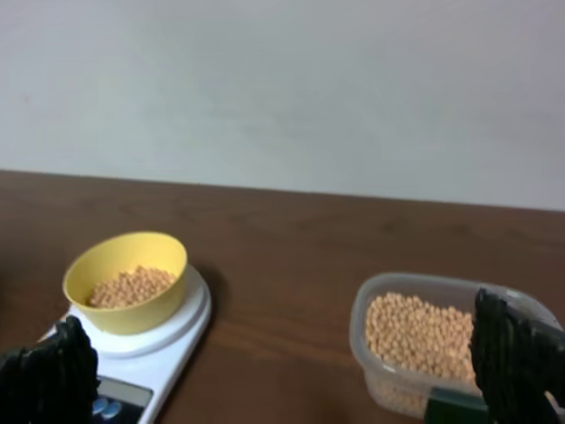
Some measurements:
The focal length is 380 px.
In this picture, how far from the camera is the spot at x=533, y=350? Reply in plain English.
Its depth is about 7.5 cm.

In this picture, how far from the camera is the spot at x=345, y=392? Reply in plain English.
I'd estimate 33.9 cm.

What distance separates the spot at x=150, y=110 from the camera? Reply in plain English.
Maybe 66.6 cm.

